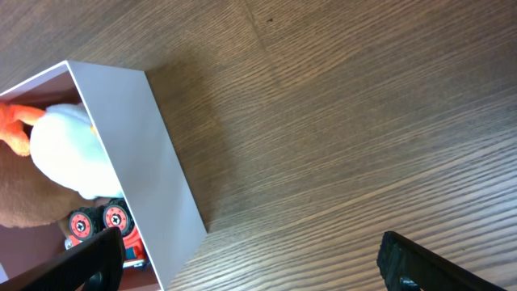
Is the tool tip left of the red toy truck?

no

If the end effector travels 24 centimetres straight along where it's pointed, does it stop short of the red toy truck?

no

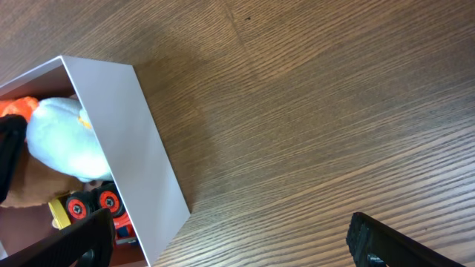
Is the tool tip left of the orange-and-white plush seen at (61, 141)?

no

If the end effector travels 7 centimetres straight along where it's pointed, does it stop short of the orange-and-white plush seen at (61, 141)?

yes

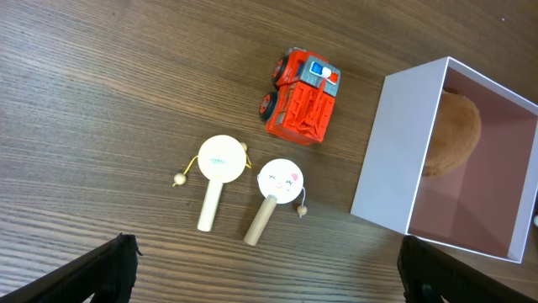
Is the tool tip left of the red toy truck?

yes

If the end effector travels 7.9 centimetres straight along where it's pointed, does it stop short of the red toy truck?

yes

